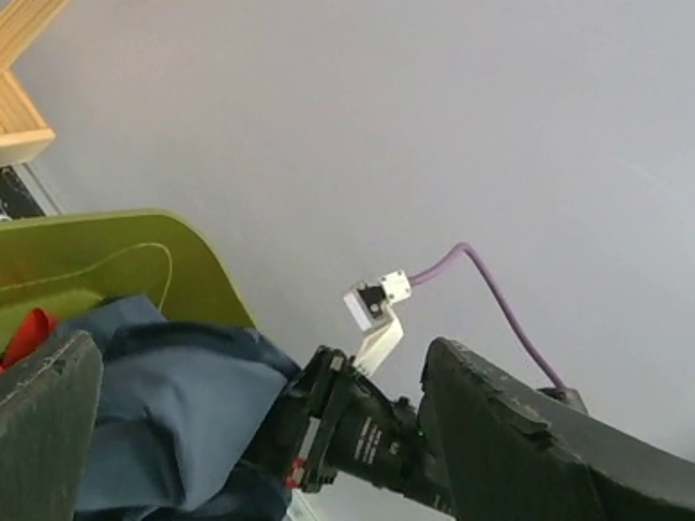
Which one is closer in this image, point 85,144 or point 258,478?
point 258,478

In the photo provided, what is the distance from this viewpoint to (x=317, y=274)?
2.810ft

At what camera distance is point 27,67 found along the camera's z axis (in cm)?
87.0

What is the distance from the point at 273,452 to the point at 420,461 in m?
0.099

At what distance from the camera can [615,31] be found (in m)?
0.711

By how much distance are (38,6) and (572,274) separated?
0.665 meters

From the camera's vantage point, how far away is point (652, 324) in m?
0.780

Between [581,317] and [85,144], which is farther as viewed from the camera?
[85,144]

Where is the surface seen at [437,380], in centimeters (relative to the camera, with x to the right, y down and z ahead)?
(1.8, 2.4, 14.3)

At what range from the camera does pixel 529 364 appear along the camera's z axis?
0.829 meters

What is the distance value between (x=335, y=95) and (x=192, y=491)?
1.625ft

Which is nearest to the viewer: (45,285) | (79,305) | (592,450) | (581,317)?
(592,450)

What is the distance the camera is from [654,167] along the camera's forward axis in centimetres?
73.6

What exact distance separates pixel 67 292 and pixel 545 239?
52.1 cm

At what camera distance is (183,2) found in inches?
31.54

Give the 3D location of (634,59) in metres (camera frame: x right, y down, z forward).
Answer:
(0.281, -0.198, 0.714)

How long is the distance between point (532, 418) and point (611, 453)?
0.046 feet

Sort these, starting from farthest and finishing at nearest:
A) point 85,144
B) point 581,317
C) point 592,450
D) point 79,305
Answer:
point 85,144 → point 581,317 → point 79,305 → point 592,450

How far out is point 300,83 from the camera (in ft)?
2.615

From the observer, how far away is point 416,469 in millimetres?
465

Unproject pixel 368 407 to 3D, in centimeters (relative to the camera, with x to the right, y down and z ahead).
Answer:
(1.3, 10.0, 47.8)

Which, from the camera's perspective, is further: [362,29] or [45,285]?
[362,29]

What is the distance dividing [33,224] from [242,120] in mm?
339
